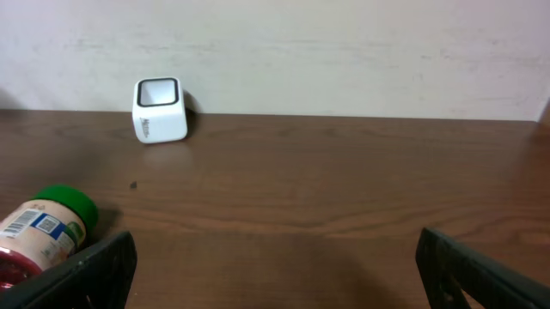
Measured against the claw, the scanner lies left.
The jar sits 25 cm from the gripper's fingertips.
